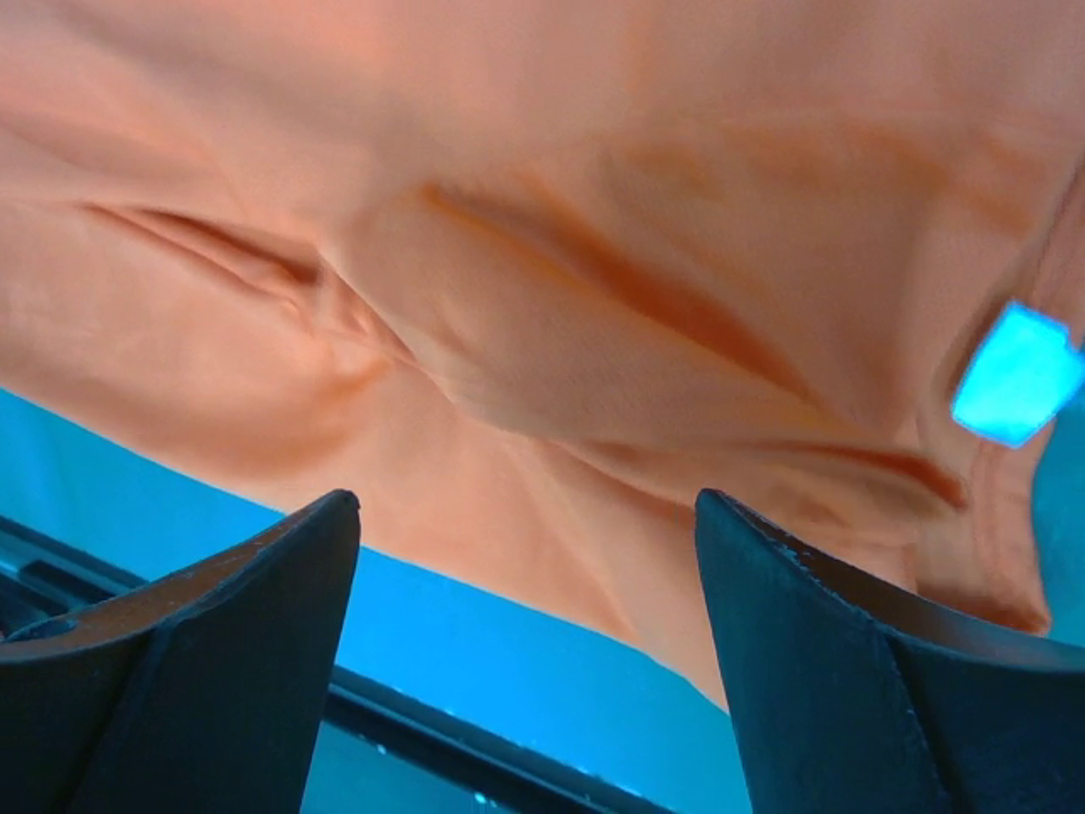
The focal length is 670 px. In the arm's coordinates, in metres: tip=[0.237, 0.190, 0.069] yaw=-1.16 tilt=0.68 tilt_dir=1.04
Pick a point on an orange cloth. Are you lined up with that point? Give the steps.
Orange cloth: at (348, 255)
Going straight down, the gripper lands at: (587, 445)
Error right in the picture ≈ -0.073 m
Error up in the picture ≈ 0.048 m
Picture right, in the arm's axes = (cos(yaw), sin(yaw)) = (cos(-1.16), sin(-1.16)) = (0.399, -0.917)
Picture up, in the arm's axes = (-sin(yaw), cos(yaw)) = (0.917, 0.399)
Move = error right × picture right + error up × picture up = -0.073 × (0.399, -0.917) + 0.048 × (0.917, 0.399) = (0.015, 0.086) m
Target = tip + move = (0.237, 0.190) + (0.015, 0.086) = (0.252, 0.276) m
Length of the move = √(0.015² + 0.086²) = 0.087 m
Lined up (within 0.02 m)? 0.087 ≥ 0.02, so no
